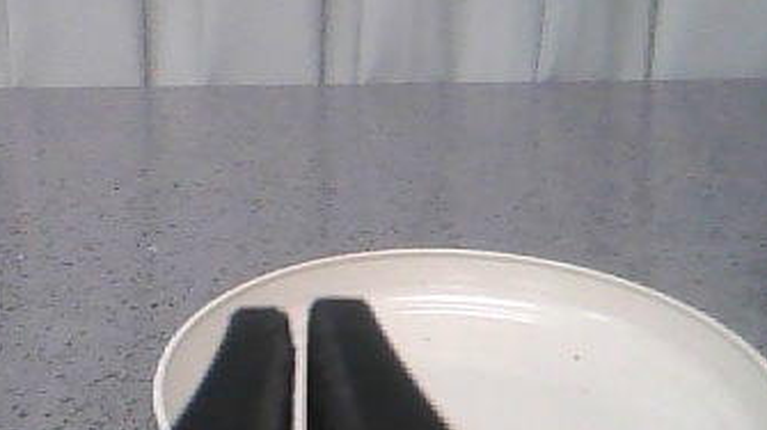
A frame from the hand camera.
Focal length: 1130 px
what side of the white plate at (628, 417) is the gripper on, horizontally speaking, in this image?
Left
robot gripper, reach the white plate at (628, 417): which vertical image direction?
Down
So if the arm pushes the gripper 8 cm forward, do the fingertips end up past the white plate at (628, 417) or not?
No
